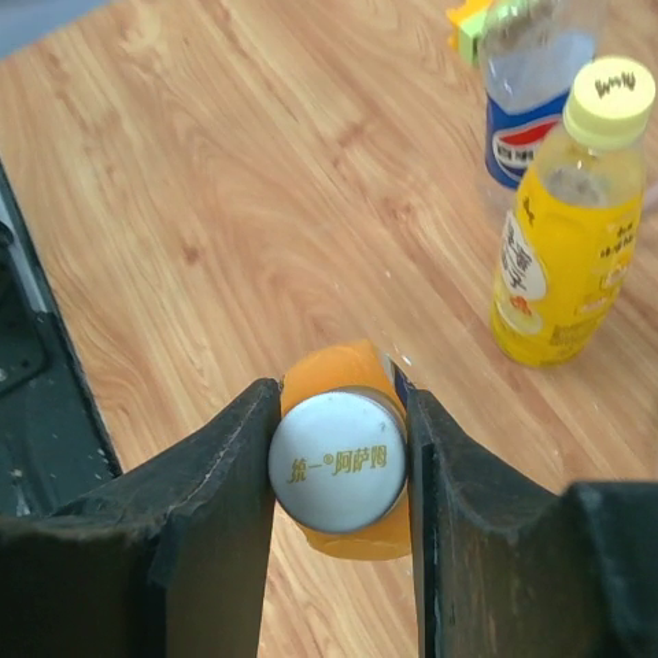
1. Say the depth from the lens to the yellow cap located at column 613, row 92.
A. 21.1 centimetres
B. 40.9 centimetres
A
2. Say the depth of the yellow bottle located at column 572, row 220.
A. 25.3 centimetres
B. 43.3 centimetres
A
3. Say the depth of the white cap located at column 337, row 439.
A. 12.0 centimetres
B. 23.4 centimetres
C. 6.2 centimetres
A
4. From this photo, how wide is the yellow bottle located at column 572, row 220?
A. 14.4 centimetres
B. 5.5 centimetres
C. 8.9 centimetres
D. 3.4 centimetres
B
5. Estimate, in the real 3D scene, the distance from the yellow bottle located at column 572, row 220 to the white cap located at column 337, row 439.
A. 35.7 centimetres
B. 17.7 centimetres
B
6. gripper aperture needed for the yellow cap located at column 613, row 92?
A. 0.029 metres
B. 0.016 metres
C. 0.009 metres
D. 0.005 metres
A
